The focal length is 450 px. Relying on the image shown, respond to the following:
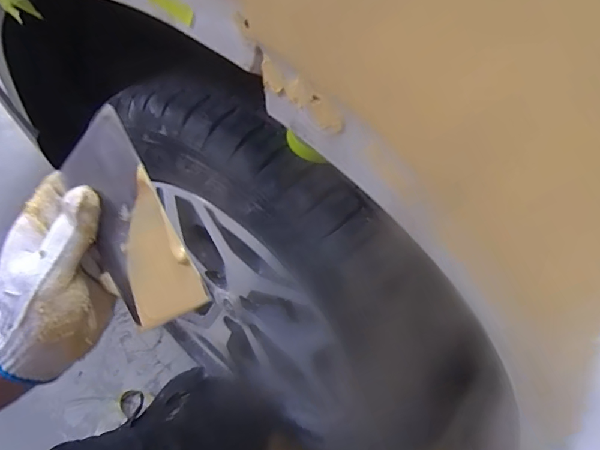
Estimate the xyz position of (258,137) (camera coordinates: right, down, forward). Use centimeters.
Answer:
(-4.1, -8.7, 44.3)

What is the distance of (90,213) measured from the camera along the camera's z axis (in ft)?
0.990

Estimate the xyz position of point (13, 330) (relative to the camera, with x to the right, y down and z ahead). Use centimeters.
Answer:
(-19.5, 7.2, 30.4)

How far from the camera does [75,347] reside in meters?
0.333

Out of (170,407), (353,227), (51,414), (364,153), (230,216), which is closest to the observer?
(364,153)

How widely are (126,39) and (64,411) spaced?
749mm

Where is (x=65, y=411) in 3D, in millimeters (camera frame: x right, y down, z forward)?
(-488, 388, 926)

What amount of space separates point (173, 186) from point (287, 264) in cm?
19.1

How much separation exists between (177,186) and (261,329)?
26.0cm

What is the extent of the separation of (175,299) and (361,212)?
0.203 metres

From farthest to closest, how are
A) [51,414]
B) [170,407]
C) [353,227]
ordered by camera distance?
[51,414], [170,407], [353,227]

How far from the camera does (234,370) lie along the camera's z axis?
0.897 m

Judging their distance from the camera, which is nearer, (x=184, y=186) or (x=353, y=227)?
(x=353, y=227)

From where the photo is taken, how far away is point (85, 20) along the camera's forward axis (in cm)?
63.0

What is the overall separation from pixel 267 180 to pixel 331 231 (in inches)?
3.16

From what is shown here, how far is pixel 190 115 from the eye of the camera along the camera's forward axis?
1.531ft

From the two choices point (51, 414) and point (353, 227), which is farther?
point (51, 414)

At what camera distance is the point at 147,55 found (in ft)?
2.391

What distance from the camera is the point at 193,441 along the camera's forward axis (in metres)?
0.664

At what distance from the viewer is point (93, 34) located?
0.660 metres

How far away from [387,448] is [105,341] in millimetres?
686

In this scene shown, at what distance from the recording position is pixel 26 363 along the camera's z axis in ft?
1.051

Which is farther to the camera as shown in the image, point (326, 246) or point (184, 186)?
point (184, 186)
